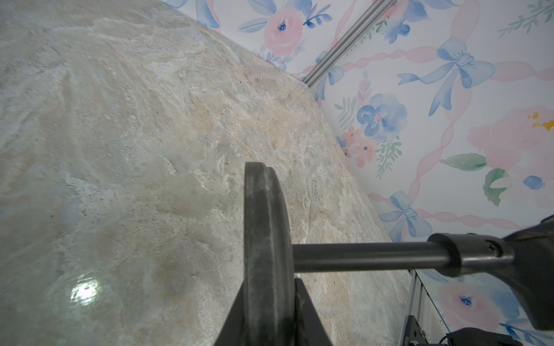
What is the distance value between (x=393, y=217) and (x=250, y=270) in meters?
0.697

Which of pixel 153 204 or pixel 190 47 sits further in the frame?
pixel 190 47

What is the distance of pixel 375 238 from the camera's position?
0.521m

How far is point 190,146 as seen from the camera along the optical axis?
258 mm

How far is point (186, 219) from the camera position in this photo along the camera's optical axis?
21.2cm

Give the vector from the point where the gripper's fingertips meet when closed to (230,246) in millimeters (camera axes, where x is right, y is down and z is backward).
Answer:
(-51, 29, -136)

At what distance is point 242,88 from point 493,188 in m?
0.658

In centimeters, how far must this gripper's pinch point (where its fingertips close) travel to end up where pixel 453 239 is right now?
12.4

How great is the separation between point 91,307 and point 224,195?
15.1 centimetres

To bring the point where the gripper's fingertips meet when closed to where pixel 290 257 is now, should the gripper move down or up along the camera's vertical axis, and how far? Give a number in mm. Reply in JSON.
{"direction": "up", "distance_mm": 20}

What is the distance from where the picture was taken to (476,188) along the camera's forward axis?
1.660 feet

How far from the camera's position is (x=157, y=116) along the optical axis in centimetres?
24.5

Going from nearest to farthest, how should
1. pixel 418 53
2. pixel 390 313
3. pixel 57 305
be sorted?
pixel 57 305, pixel 390 313, pixel 418 53

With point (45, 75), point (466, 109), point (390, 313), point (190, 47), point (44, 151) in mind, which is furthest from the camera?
point (466, 109)

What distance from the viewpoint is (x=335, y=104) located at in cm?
73.8

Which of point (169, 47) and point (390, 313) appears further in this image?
point (390, 313)

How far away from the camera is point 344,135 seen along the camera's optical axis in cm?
72.0

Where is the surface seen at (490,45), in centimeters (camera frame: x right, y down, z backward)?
(54.1, -30.4, -48.2)

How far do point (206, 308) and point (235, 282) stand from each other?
3.7cm

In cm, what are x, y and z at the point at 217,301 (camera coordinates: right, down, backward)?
(-5.6, 11.8, -19.5)

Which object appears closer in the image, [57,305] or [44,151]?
[57,305]

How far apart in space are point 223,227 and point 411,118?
0.636 m

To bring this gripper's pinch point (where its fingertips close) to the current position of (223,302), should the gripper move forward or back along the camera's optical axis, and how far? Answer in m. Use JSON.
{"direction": "forward", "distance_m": 0.103}

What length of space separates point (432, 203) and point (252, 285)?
69.0 cm

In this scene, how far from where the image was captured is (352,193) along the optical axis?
553mm

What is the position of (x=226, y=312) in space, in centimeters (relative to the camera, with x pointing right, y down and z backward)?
(-4.7, 13.0, -19.6)

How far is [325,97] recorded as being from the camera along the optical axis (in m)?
0.764
